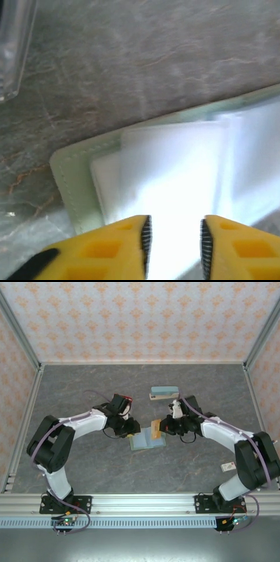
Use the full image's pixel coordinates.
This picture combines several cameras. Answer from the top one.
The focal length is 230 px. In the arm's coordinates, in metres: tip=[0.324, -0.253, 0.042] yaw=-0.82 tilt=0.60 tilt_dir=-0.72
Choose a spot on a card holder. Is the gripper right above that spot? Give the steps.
Card holder: pixel (67, 171)
Going straight down, the gripper lands at: (151, 199)
Gap right in the picture ≈ -0.032 m
Gap up in the picture ≈ 0.022 m
Picture right, in the arm's axes = (cos(yaw), sin(yaw)) = (cos(-0.82), sin(-0.82)) = (0.682, -0.731)
Picture up, in the arm's axes = (-sin(yaw), cos(yaw)) = (0.731, 0.682)
Move = gap right × picture right + gap up × picture up = -0.032 × (0.682, -0.731) + 0.022 × (0.731, 0.682) = (-0.006, 0.038) m
New position = tip + move = (0.324, -0.253) + (-0.006, 0.038) = (0.318, -0.215) m
Length of the move = √((-0.006)² + 0.038²) = 0.038 m
Lined up (within 0.02 m)? 0.038 ≥ 0.02, so no
